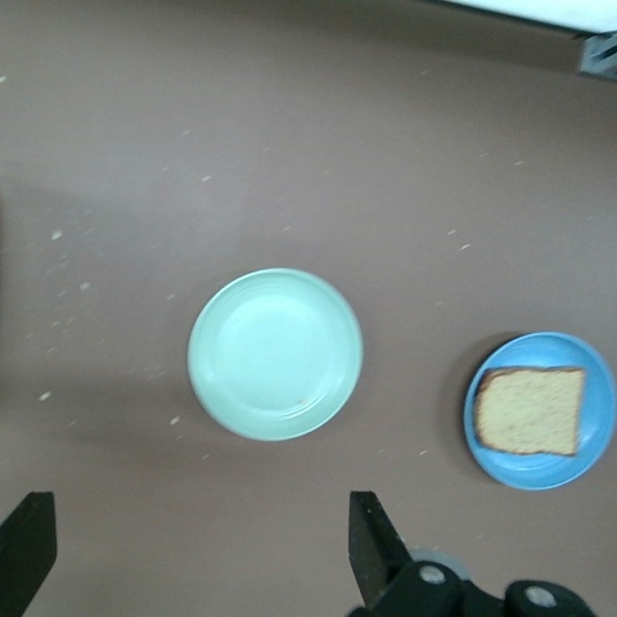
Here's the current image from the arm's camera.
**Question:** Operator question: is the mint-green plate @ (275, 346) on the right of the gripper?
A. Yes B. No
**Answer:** A

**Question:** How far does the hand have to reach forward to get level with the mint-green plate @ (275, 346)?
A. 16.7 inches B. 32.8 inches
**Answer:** A

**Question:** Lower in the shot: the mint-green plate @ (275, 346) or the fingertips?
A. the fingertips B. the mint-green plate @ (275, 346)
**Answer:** A

